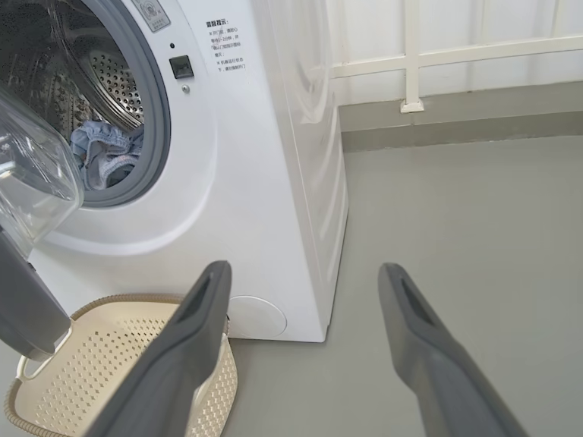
Depth estimate for the white railing at (487, 50), please. Tell me briefly.
Somewhere near 99.4 cm.
So how far away from us is the blue garment at (104, 152) in this picture? Answer in a sentence.
That's 51.2 cm.
How much distance separates the camera from the point at (284, 91)? Tell me briefly.
Roughly 40.0 cm.
depth from camera for the basket at (126, 300)
Tell me briefly.
Estimated at 59.0 cm.
Tell me the distance from the camera to the point at (389, 155). Answer in a sentence.
That's 110.2 cm.
How far does the camera sit from the point at (238, 306)? Tell me briefly.
Looks like 55.9 cm.
